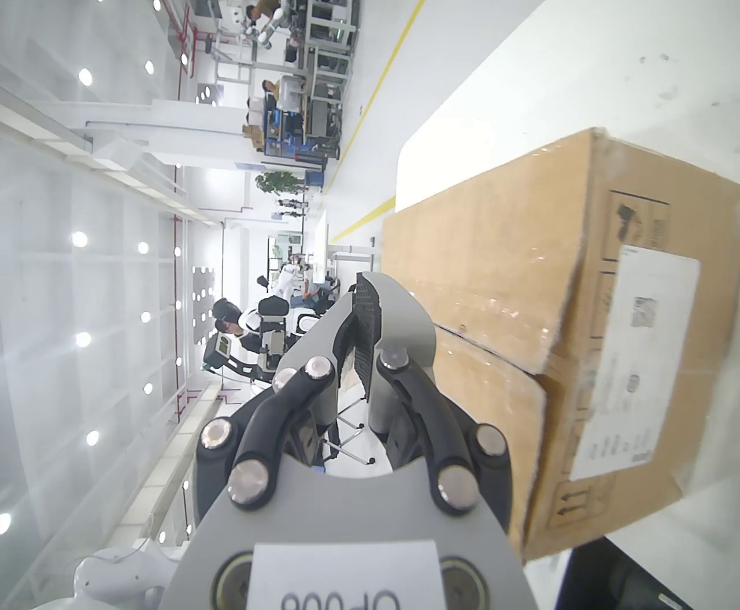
Distance between the point at (x=111, y=164) and the box near (x=490, y=270) please
Answer in a sentence. I get 19.5 ft.
depth of the box near (x=490, y=270)
Tell me briefly. Depth: 0.6 ft.
In this picture, how far from the camera is the point at (x=60, y=313)? Tell me briefly. Depth: 12.4 ft.
